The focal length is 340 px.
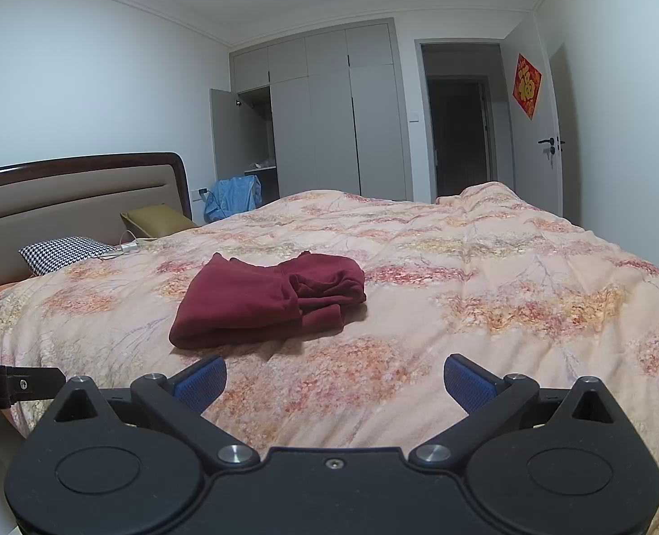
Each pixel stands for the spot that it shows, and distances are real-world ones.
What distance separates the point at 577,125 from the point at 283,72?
280.3 centimetres

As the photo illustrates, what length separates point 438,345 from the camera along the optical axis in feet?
1.129

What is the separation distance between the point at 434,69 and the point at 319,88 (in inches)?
66.58

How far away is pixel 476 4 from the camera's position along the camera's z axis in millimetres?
2252

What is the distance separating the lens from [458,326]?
1.237ft

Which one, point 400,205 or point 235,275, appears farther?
point 400,205

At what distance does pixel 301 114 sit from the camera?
10.149ft

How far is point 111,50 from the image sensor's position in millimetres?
1729

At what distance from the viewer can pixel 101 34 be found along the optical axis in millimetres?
1598

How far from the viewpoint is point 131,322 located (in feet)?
1.484

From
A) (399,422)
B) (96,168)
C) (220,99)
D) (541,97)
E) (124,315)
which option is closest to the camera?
(399,422)

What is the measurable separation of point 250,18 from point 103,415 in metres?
3.929

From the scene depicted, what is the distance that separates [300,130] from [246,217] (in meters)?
1.798

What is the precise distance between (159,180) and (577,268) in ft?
7.874

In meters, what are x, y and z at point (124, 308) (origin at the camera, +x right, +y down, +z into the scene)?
(-0.361, 0.071, 0.511)

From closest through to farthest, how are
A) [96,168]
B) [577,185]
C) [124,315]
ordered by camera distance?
[124,315] → [96,168] → [577,185]

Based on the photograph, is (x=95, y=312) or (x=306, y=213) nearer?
(x=95, y=312)

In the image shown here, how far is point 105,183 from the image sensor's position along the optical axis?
1.659 meters

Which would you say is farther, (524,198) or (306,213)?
(524,198)

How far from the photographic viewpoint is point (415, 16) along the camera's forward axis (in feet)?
8.210

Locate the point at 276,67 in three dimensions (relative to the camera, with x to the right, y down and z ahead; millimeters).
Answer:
(-555, -2078, 3030)

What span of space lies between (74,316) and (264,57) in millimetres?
3449

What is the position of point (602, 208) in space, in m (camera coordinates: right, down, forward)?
(1.968, -0.440, 1.810)
